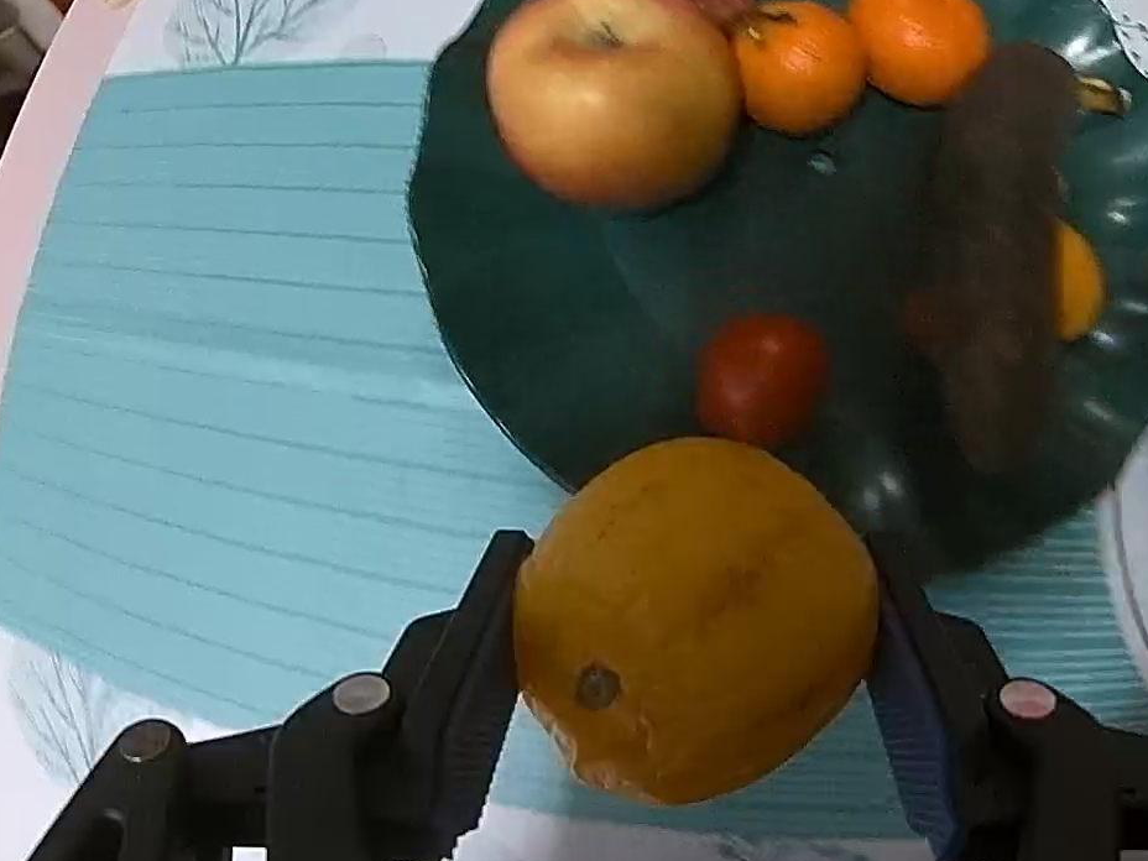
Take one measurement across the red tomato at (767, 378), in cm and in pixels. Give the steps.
Actual size ≈ 3.2 cm
Opposite edges: (698, 360), (822, 393)
Size in pixels = √((822 - 698)² + (393 - 360)²) = 128 px
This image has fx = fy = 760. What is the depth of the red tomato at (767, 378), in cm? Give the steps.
Distance from the camera = focal length · actual size / size in pixels = 760 · 3.2 / 128 = 19.0 cm
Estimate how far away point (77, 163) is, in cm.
23.4
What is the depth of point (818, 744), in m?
0.19
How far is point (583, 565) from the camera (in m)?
0.09
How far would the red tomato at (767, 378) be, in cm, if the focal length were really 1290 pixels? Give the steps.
Distance from the camera = focal length · actual size / size in pixels = 1290 · 3.2 / 128 = 32.2 cm
